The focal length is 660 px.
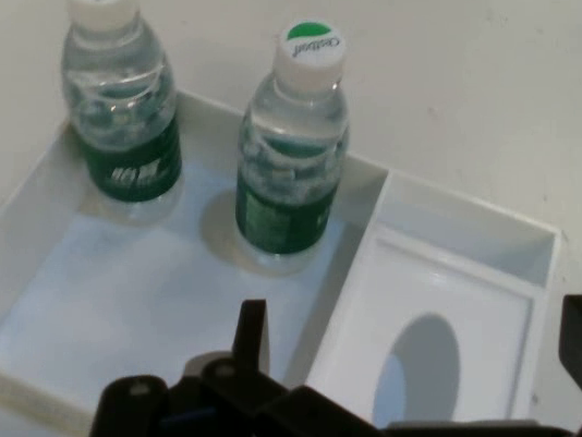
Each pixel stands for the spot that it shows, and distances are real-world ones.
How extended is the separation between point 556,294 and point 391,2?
29.0cm

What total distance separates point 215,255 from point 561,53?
352 millimetres

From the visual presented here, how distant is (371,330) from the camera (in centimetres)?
35.0

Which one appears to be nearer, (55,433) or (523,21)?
(55,433)

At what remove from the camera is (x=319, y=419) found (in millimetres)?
107

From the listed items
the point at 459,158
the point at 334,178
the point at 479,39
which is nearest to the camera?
the point at 334,178

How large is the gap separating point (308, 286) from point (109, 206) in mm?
142

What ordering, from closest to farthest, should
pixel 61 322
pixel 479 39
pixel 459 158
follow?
pixel 61 322
pixel 459 158
pixel 479 39

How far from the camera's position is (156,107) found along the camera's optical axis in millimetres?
358

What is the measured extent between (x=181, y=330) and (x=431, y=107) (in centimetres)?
26.6

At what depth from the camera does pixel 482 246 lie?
1.377 feet

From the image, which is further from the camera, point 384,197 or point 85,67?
point 384,197

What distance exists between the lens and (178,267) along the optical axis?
44.0 centimetres

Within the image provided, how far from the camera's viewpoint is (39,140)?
484 mm

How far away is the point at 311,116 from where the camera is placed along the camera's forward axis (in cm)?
31.7

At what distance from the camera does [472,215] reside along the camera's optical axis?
40.2 centimetres

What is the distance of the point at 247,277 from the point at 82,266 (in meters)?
0.108

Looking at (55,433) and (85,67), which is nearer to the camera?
(85,67)

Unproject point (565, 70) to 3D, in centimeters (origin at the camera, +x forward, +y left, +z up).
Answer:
(55.9, -23.1, 12.6)

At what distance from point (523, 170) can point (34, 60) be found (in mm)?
389

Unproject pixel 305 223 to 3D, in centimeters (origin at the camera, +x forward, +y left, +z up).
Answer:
(38.0, -0.9, -0.3)

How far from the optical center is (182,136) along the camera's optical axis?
45.7cm

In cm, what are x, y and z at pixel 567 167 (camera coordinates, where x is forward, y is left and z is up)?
(50.9, -21.2, 4.0)
